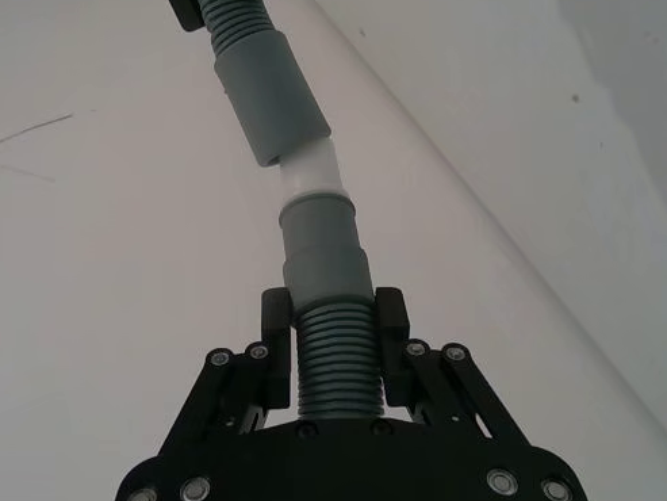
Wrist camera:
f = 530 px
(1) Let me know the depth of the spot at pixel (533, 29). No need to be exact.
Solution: approximately 0.26 meters
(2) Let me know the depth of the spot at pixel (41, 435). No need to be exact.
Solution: approximately 0.43 meters
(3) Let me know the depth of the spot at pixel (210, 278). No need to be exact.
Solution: approximately 0.48 meters
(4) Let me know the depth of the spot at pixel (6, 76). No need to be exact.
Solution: approximately 0.57 meters
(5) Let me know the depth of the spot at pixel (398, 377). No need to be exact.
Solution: approximately 0.15 meters
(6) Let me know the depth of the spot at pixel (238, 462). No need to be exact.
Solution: approximately 0.11 meters
